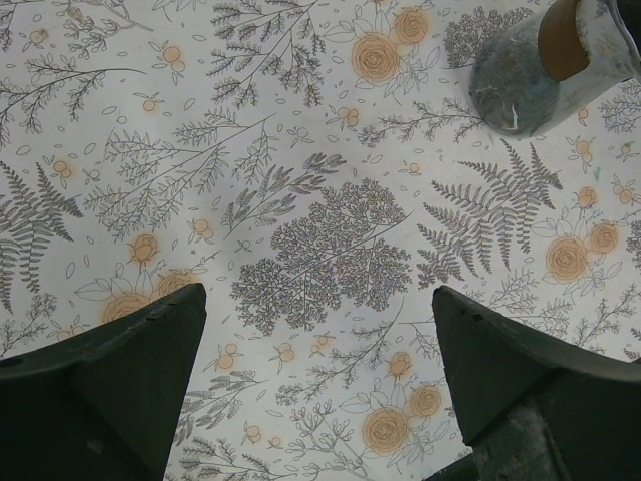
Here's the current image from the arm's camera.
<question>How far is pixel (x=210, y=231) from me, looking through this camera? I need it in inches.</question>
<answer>~11.8 in.</answer>
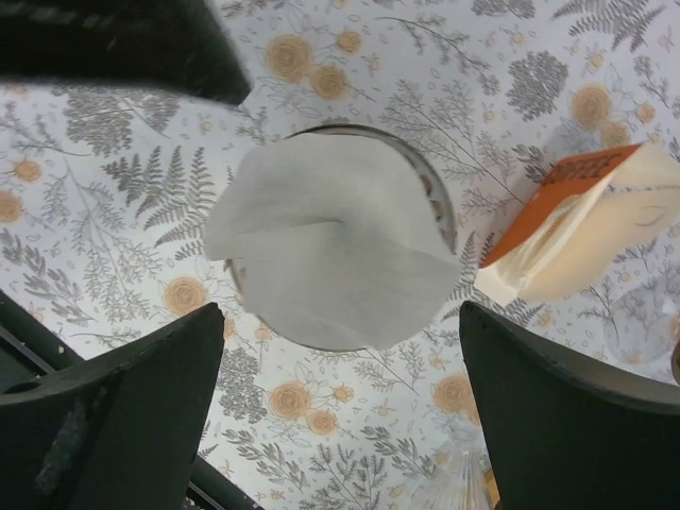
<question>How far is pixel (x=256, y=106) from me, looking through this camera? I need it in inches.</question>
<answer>~14.5 in.</answer>
